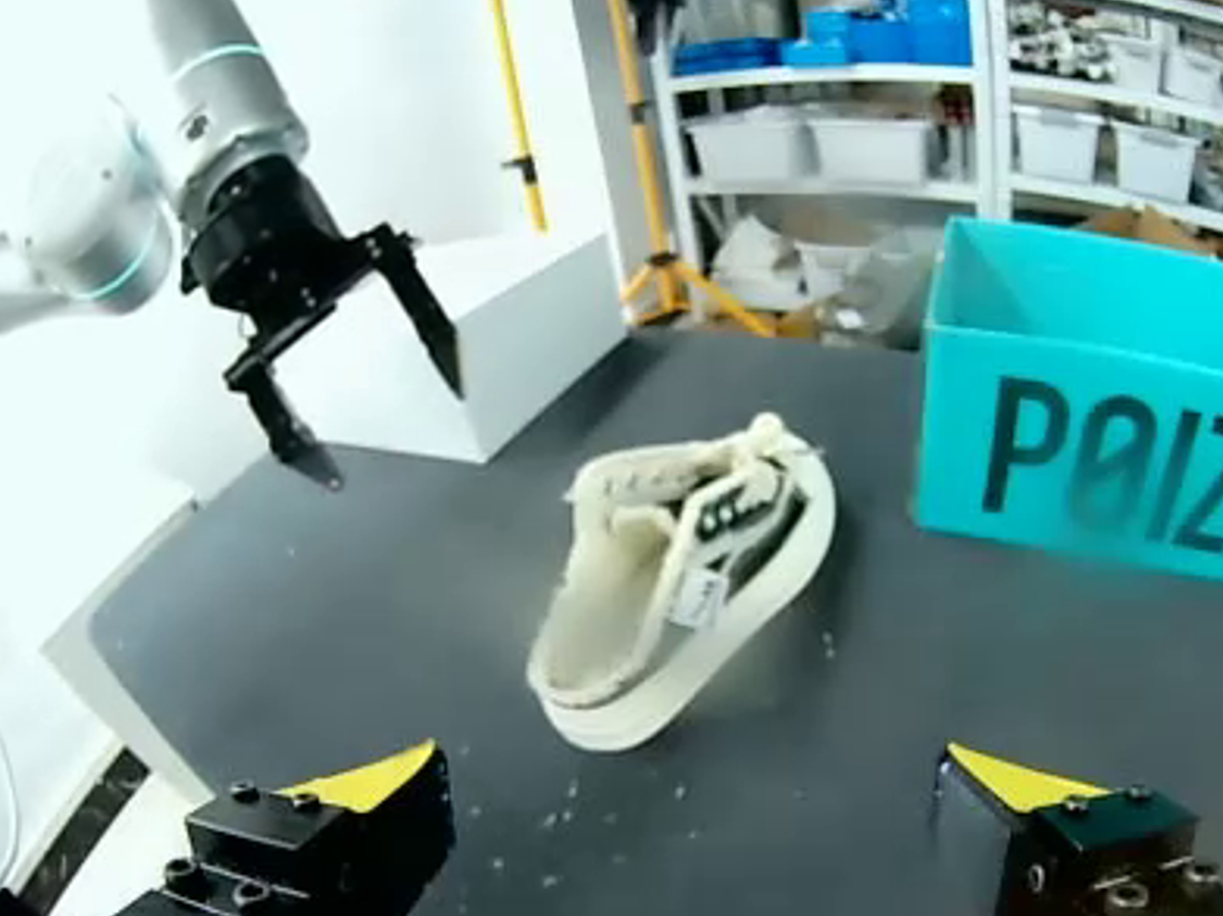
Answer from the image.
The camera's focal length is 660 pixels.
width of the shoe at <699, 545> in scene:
13.6 cm.
